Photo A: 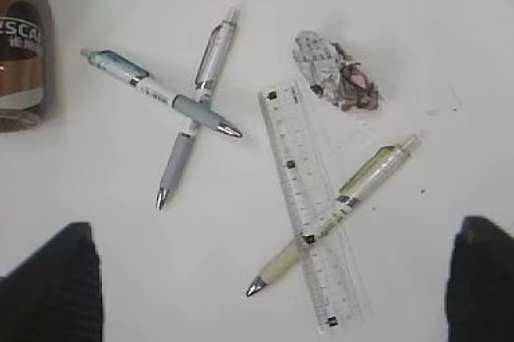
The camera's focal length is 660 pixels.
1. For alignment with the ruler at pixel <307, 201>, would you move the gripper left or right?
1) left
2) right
2
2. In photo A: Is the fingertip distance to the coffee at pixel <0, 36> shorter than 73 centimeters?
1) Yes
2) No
1
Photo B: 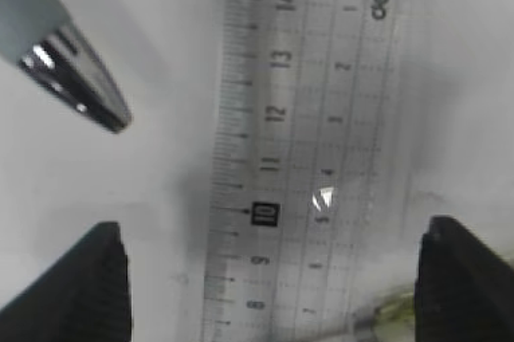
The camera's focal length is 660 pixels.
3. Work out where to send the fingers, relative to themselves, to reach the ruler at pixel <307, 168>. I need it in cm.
0.7 centimeters to the right; 1.1 centimeters up; 0.7 centimeters forward
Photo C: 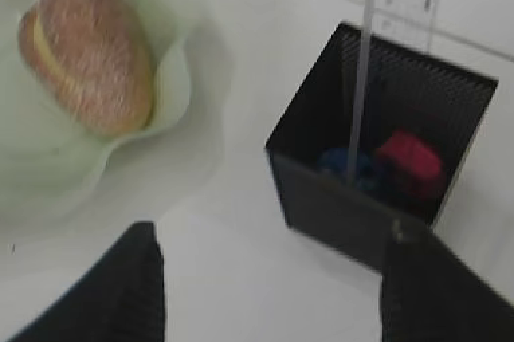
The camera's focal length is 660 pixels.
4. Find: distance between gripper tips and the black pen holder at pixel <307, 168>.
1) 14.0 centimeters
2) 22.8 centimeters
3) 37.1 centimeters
1
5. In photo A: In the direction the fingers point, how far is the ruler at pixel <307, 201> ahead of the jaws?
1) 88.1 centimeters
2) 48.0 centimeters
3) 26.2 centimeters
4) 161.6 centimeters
3
